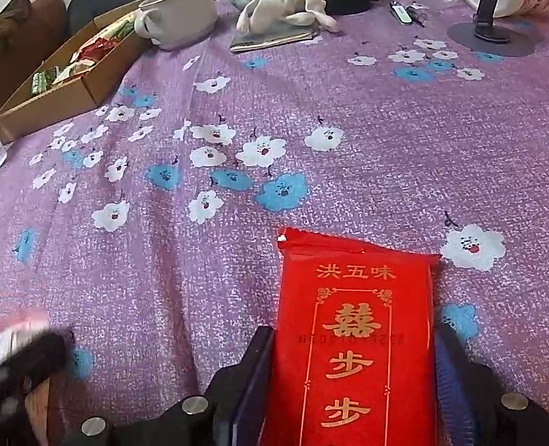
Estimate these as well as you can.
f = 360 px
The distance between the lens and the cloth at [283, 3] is 29.0 centimetres.
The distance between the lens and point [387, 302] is 10.9 centimetres.
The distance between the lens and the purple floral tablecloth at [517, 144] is 15.9 centimetres.
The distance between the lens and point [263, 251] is 15.1 centimetres.
